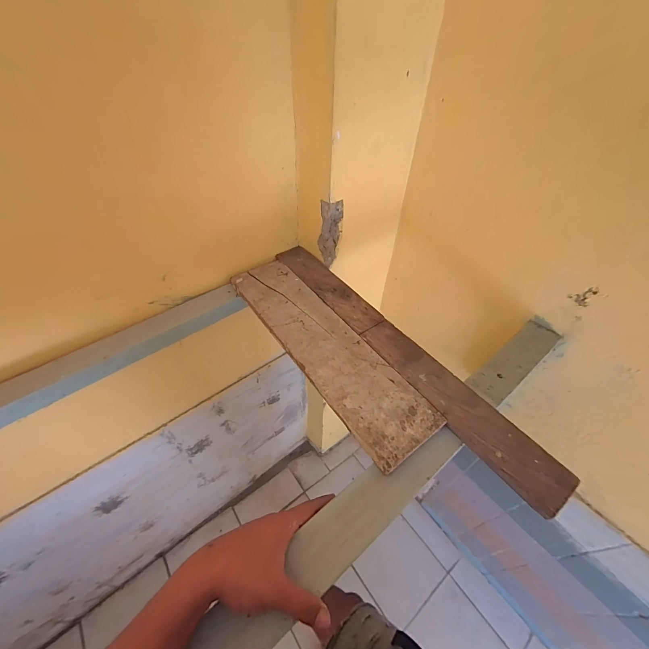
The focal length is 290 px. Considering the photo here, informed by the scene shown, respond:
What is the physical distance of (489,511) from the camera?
947mm

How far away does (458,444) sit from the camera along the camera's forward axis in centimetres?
41.6

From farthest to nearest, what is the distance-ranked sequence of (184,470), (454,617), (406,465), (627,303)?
(454,617) > (184,470) > (627,303) > (406,465)

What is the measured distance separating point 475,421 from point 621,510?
0.515 m

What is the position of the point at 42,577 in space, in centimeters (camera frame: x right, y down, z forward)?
(-76.3, 68.4, 79.6)

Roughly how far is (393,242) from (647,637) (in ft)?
3.745

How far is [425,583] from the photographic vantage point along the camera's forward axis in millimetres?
1134

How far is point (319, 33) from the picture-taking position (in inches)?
17.22

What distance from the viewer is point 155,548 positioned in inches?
42.76

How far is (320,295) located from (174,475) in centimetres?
77.3

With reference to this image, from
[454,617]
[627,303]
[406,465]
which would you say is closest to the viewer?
[406,465]

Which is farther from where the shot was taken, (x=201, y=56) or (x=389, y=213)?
(x=389, y=213)

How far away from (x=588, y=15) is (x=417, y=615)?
166.4 cm

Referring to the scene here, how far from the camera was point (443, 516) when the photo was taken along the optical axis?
3.972 ft

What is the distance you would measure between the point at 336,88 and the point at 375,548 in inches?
57.23

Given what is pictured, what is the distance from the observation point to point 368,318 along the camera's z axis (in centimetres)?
56.3

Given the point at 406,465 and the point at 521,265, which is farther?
the point at 521,265

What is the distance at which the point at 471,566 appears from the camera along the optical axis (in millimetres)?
1168

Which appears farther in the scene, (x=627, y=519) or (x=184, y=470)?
(x=184, y=470)

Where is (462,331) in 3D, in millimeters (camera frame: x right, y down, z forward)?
(349, 18, 746)

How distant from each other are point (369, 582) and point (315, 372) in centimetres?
111.2

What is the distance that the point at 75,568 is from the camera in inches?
34.21

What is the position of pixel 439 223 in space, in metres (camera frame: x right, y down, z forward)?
(0.273, -0.238, 0.696)
